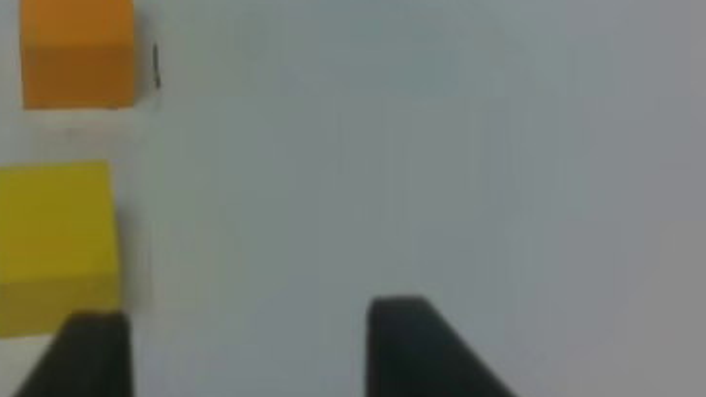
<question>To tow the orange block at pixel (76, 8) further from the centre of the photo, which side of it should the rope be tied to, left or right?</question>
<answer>left</answer>
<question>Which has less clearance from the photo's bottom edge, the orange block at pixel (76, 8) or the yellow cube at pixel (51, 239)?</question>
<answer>the yellow cube</answer>
